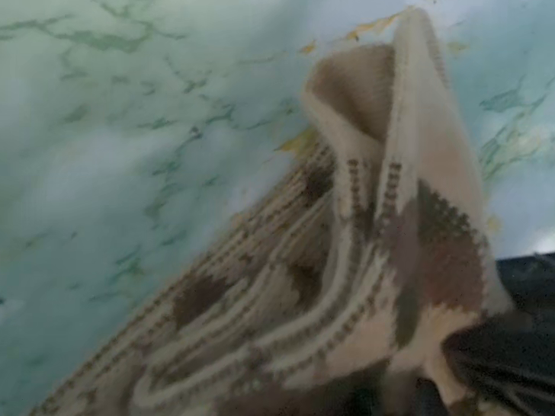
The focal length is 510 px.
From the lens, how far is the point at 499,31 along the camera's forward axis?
118mm

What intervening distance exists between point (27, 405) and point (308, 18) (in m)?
0.082

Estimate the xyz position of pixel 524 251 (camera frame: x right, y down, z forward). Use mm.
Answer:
(67, 11, 133)

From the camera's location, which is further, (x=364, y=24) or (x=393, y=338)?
(x=364, y=24)

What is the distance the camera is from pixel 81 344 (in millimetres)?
105

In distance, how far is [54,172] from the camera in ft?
0.322

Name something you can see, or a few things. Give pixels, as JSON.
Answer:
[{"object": "socks", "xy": [262, 321]}]

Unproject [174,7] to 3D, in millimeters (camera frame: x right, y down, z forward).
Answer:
(-19, -35, 97)

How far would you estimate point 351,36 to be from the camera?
0.107m

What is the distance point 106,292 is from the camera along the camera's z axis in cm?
10.5

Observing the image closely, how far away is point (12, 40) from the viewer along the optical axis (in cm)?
9.2

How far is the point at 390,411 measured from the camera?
0.088 meters

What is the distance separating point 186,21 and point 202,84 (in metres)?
0.011

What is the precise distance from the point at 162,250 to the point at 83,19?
0.041 m

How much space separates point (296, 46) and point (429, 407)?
2.65 inches

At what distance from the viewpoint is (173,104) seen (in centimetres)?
10.1
